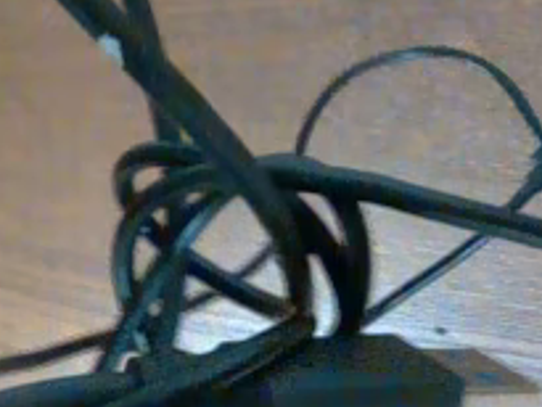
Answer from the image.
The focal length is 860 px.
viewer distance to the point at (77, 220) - 18.8 in.
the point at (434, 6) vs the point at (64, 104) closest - The point at (434, 6).
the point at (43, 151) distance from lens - 19.1 in.
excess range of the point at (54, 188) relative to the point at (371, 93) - 5.4 in.
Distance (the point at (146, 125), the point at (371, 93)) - 5.1 in.
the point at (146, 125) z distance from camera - 16.9 in.
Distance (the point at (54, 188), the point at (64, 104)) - 2.1 in.
